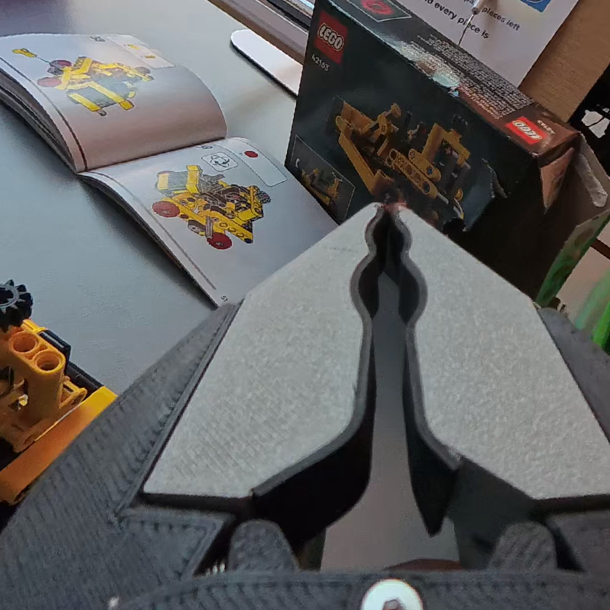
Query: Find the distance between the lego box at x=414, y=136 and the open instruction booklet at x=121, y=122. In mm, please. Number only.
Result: 167
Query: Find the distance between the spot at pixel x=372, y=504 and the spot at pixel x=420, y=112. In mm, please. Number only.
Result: 173
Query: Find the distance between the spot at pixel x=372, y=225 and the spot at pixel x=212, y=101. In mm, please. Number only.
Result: 260
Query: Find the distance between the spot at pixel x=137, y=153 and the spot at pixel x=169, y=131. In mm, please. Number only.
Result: 24
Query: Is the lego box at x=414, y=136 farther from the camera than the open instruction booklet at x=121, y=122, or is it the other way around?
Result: open instruction booklet
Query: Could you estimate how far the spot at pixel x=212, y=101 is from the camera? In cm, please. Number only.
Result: 34.1
